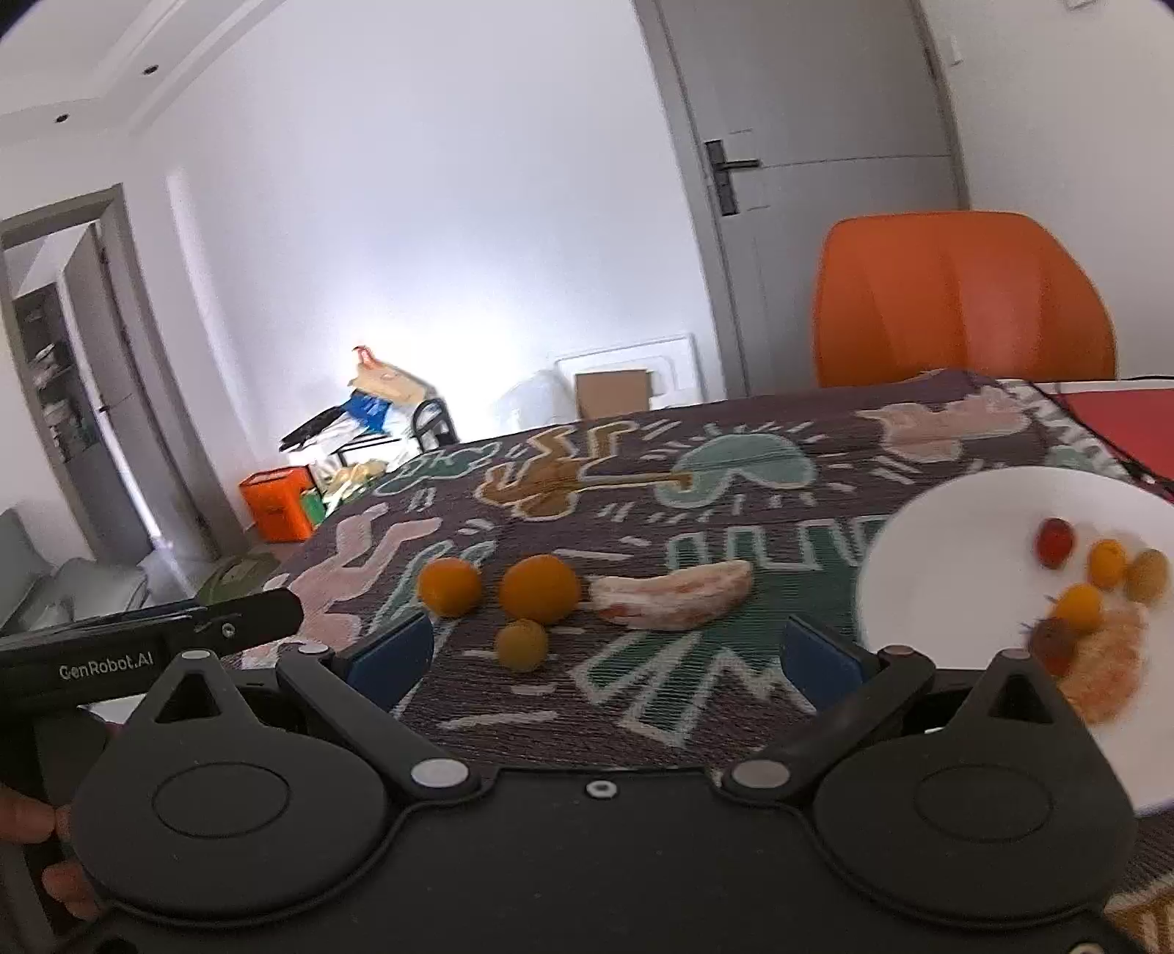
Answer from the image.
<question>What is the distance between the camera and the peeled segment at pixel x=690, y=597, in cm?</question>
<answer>25.8 centimetres</answer>
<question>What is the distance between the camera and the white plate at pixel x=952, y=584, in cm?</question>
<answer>21.3 centimetres</answer>
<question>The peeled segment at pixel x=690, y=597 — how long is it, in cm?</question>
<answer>8.1 centimetres</answer>
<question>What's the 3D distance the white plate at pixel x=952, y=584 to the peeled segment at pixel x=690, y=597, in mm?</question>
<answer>127 millimetres</answer>
